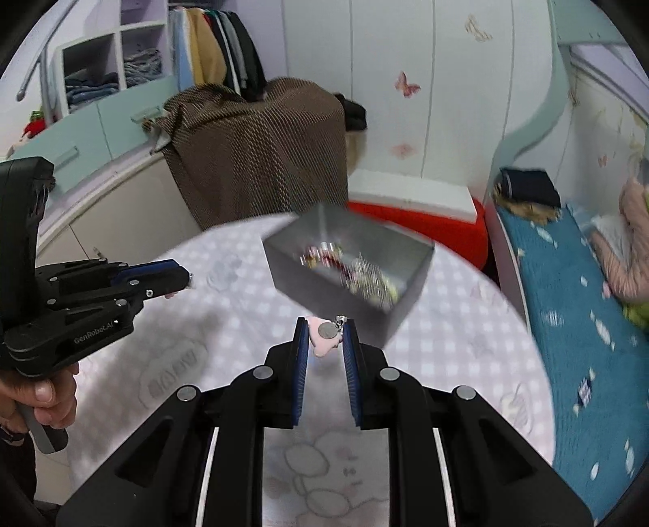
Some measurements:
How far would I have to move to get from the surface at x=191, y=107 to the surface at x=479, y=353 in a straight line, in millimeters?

1015

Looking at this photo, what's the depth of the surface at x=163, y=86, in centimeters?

63.1

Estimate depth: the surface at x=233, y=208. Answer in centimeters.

79.2

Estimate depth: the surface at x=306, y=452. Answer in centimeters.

15.2

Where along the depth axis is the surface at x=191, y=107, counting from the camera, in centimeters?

67.2

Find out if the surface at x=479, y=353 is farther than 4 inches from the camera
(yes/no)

yes

